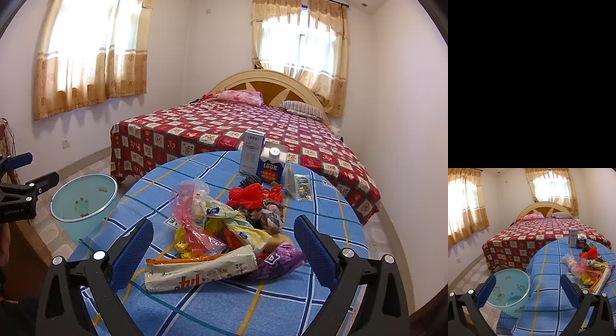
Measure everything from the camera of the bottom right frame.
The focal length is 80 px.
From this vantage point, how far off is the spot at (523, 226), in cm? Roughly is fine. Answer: 144 centimetres
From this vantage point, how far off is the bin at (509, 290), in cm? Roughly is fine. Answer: 43 centimetres
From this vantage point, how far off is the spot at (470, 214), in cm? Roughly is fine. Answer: 118 centimetres
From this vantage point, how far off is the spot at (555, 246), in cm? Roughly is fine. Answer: 53 centimetres
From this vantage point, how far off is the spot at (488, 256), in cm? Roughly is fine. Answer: 104 centimetres
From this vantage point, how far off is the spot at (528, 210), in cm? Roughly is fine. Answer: 245 centimetres
